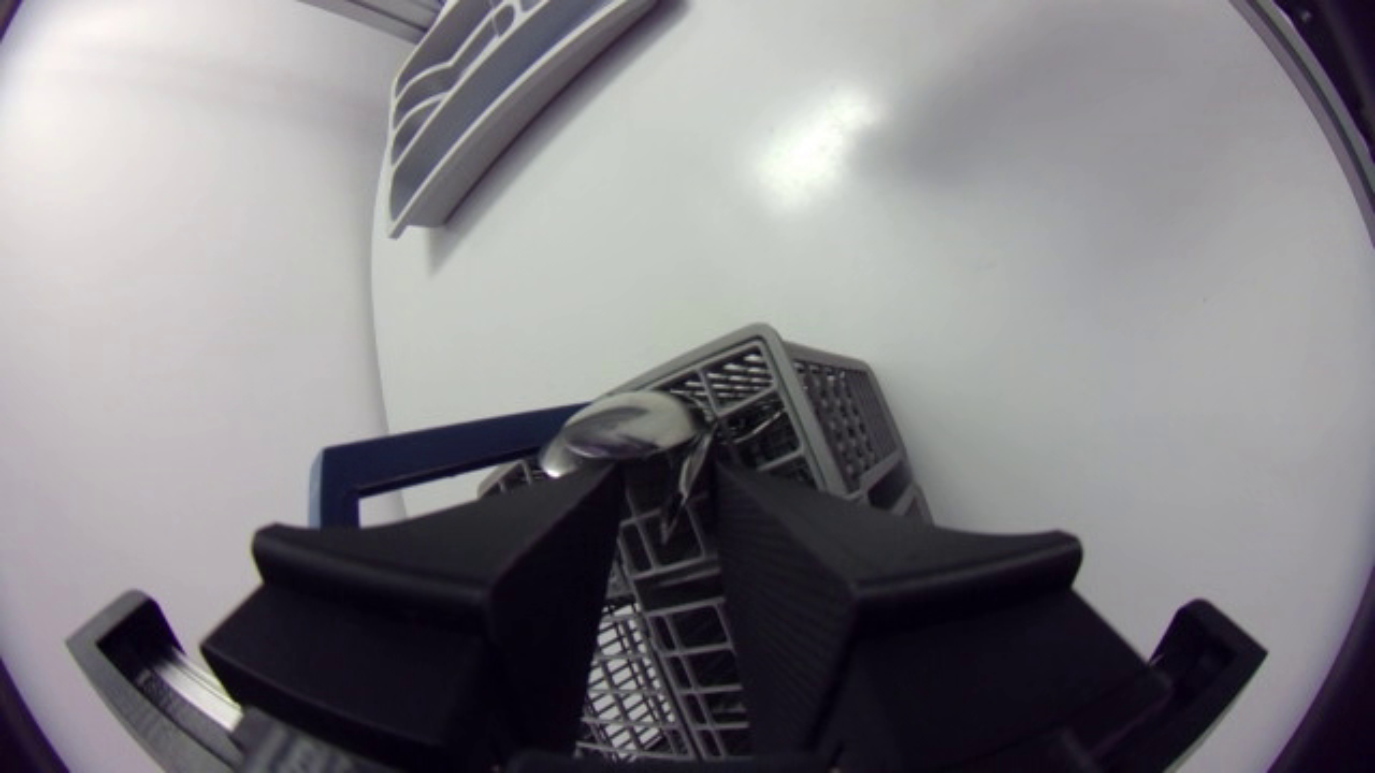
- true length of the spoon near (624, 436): 4 cm.
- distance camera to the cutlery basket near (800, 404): 11 cm.
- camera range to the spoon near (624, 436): 11 cm.
